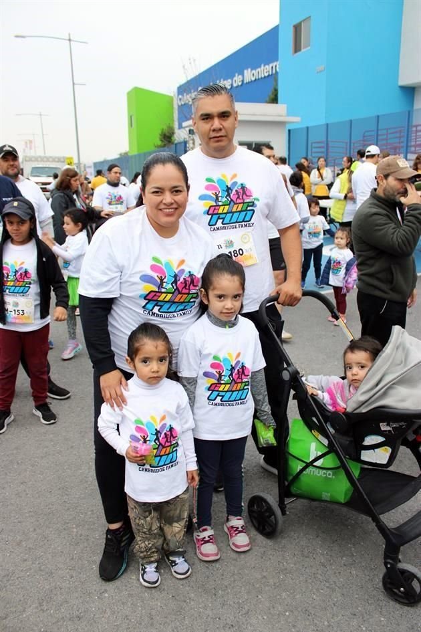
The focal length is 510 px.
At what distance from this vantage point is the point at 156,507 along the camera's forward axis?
8.03ft

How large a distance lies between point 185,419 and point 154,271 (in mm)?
699

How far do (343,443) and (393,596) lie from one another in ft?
2.25

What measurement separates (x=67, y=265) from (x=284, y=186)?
3.48 m

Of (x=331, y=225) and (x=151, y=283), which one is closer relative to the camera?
(x=151, y=283)

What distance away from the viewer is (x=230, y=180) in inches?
103

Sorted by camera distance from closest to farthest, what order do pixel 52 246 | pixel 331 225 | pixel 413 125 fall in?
pixel 52 246 < pixel 331 225 < pixel 413 125

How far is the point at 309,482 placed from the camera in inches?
99.8

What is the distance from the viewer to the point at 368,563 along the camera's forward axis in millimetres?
2494

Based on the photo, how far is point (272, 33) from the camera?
2988 cm

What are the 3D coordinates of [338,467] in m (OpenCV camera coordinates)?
(0.61, 0.73, 2.44)

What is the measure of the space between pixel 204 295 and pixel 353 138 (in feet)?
60.0

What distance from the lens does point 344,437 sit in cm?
238

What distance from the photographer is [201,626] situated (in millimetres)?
2148

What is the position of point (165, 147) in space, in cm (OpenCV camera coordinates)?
(-294, -1096, 3309)

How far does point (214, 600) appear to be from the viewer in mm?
2281

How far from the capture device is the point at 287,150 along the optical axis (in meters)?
20.9

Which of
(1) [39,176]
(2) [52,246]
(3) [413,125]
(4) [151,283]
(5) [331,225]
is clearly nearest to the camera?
(4) [151,283]

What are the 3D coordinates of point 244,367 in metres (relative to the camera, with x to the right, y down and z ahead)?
(0.16, 0.25, 2.43)

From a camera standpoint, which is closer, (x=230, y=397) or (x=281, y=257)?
(x=230, y=397)

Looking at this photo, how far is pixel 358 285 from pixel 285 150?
59.1 feet

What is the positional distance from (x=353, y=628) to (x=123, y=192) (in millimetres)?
7447
